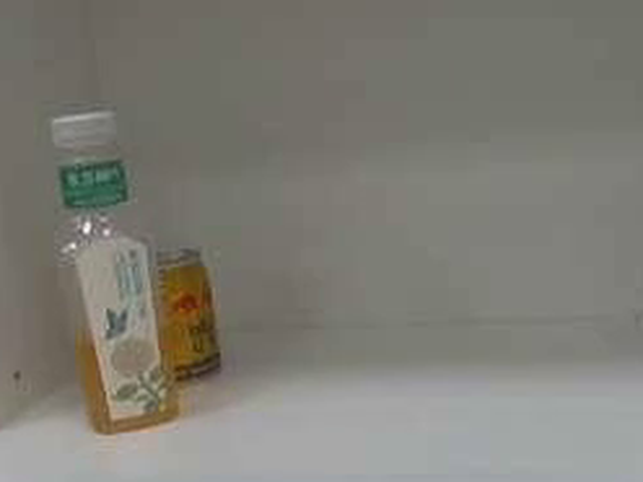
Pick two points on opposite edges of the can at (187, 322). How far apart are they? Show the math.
Actual size ≈ 9.4 cm
Edge pixels: (178, 249), (195, 378)
Size in pixels = sqrt((195 - 178)^2 + (378 - 249)^2) = 130 px
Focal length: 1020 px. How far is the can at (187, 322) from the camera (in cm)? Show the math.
Distance = focal length * actual size / size in pixels = 1020 * 9.4 / 130 = 73.8 cm
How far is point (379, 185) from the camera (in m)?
0.81
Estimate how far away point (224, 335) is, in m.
0.86
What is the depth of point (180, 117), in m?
0.84
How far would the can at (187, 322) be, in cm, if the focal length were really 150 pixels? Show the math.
Distance = focal length * actual size / size in pixels = 150 * 9.4 / 130 = 10.8 cm
